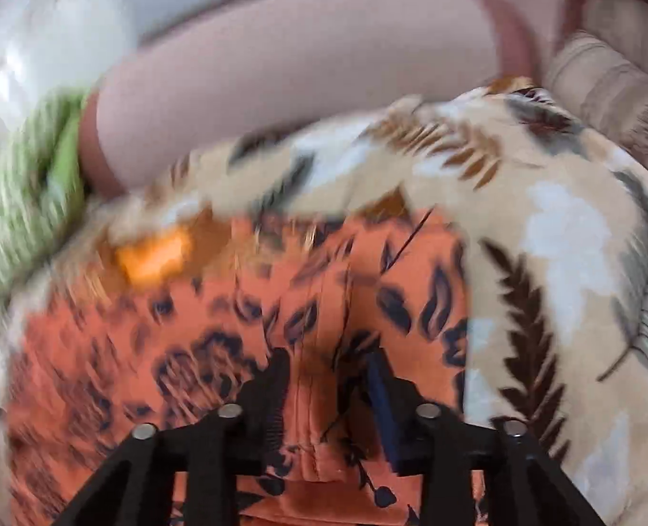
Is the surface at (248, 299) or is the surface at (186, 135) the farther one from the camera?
surface at (186, 135)

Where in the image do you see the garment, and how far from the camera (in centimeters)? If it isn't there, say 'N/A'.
(249, 323), 16 centimetres

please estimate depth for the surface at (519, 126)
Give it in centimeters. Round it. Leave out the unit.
24

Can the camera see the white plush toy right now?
No.

